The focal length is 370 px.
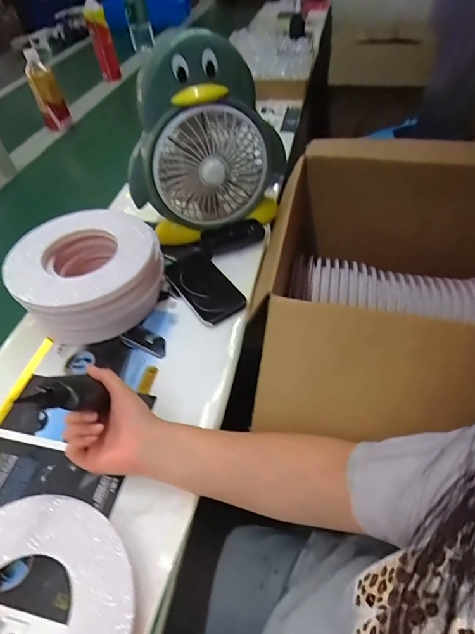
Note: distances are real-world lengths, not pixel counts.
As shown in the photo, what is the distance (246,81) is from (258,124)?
2.43 inches

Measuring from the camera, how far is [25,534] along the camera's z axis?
1.144 feet

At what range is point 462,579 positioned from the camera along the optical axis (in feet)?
0.759

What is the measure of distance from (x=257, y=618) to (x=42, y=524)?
267 mm

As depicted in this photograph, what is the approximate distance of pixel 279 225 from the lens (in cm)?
67.9

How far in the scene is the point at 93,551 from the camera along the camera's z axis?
1.128 ft

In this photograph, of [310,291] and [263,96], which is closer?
[310,291]

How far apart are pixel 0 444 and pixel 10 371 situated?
0.109 metres

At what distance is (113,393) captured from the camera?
414mm

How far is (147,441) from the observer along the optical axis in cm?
38.3

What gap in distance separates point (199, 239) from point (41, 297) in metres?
0.285

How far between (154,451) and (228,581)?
0.701ft

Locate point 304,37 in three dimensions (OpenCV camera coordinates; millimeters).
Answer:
(269, -1121, 1487)

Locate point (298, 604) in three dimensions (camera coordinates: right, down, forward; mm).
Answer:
(64, 301, 387)

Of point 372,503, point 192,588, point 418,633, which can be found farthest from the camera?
point 192,588

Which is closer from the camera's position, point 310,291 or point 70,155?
point 310,291

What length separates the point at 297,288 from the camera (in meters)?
0.910

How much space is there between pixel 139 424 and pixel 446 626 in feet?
0.965

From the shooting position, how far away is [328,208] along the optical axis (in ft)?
3.308

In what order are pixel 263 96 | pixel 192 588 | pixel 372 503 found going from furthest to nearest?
pixel 263 96 → pixel 192 588 → pixel 372 503

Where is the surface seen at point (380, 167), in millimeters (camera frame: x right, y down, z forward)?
(296, -308, 763)

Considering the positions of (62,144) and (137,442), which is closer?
(137,442)

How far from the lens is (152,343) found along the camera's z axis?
0.532 m
